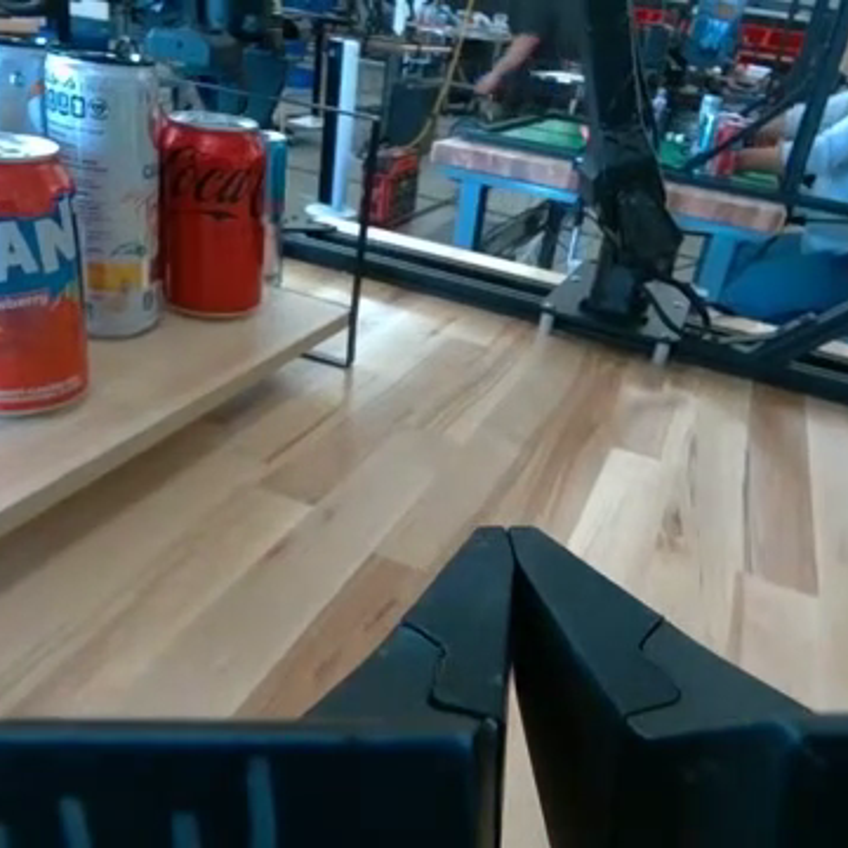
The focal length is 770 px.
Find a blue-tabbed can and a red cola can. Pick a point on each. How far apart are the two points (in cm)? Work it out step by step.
Blue-tabbed can: pixel (276, 180), depth ~ 51.3 cm
Red cola can: pixel (213, 154), depth ~ 44.3 cm
Offset across the image ~ 2.3 cm
Depth offset = 51.3 - 44.3 = 7.0 cm
Distance = sqrt(offset across the image**2 + depth offset**2) = sqrt(2.3**2 + 7.0**2) = 7.4 cm
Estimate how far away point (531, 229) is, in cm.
284.6
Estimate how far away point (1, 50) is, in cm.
39.2
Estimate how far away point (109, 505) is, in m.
0.390
